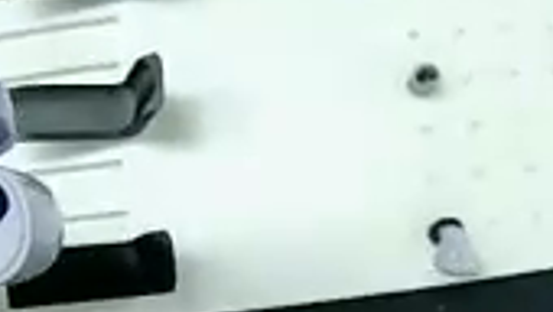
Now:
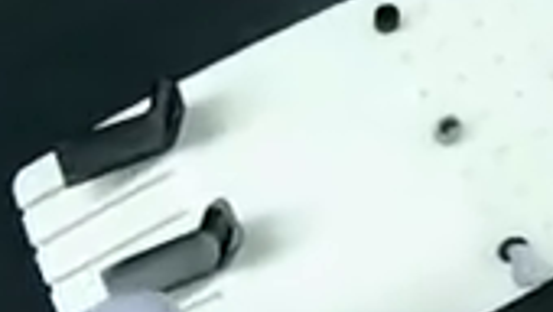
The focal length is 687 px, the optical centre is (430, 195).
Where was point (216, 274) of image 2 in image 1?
[122, 139]
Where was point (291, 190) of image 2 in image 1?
[235, 77]
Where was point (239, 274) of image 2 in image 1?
[146, 147]
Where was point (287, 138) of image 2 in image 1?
[253, 26]
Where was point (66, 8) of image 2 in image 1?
out of view
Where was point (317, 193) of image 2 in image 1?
[261, 94]
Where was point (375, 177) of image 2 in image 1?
[329, 100]
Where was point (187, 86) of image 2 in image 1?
out of view
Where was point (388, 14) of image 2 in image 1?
out of view
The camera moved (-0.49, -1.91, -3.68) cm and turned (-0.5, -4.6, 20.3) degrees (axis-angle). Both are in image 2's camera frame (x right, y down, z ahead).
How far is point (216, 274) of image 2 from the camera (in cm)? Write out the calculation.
Same point in image 1: (122, 139)
Lens distortion: too large to triangulate
Depth by eye ≈ 29.3 cm
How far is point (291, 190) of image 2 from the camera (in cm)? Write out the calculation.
Same point in image 1: (235, 77)
Lens distortion: too large to triangulate
Depth by eye ≈ 30.2 cm
